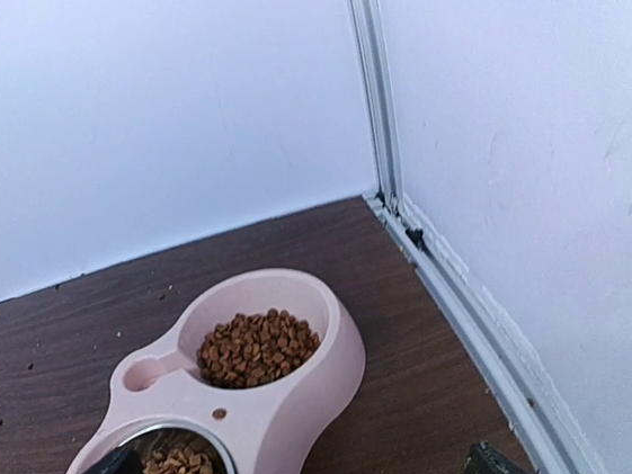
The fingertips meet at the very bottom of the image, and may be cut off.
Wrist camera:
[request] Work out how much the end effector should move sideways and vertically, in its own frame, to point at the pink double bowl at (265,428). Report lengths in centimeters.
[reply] left by 2.0 cm; down by 8.6 cm
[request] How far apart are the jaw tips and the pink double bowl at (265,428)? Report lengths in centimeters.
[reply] approx. 12.9 cm
